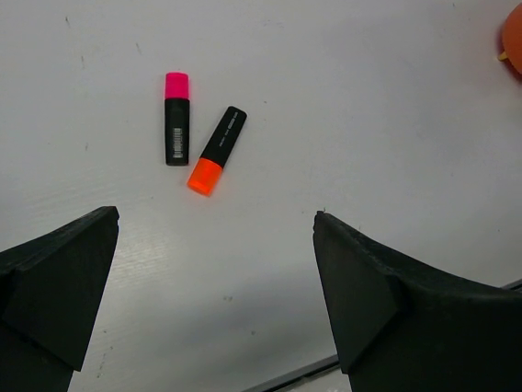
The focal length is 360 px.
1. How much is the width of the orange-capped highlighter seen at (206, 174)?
1.0 in
